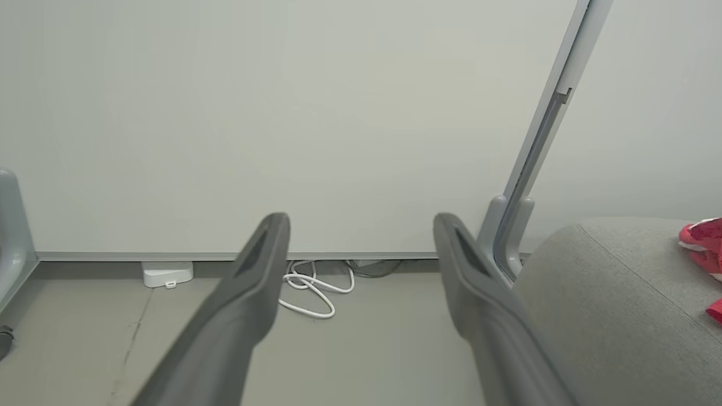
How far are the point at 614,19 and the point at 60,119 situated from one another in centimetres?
99.8

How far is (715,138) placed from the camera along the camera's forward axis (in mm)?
926

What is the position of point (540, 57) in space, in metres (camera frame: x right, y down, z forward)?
(0.352, -0.285, 0.728)

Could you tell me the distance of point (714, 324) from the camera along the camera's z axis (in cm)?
40.0

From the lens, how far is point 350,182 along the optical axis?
773 mm

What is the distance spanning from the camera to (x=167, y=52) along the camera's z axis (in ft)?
1.925

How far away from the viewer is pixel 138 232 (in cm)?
72.6

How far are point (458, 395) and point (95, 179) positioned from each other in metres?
0.735

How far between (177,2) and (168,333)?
1.798ft

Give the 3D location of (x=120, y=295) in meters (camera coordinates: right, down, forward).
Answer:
(-0.463, 0.178, 0.749)

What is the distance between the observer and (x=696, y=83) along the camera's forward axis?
0.825 meters

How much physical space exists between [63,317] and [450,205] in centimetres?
77.7

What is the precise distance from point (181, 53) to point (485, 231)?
0.735 m

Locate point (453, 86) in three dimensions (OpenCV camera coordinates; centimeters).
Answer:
(17.7, -22.2, 71.8)

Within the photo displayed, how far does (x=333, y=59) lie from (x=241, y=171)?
261 millimetres

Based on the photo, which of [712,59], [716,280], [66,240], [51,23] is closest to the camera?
[716,280]

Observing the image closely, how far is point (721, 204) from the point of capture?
1.070 m

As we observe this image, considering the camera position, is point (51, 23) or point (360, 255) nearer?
point (51, 23)

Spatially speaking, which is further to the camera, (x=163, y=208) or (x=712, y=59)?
(x=712, y=59)

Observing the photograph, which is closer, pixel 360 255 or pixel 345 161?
pixel 345 161

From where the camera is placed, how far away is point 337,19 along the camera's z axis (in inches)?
24.24

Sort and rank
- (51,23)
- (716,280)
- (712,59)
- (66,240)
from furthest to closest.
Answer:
(712,59), (66,240), (51,23), (716,280)

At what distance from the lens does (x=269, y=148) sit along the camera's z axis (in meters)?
0.699
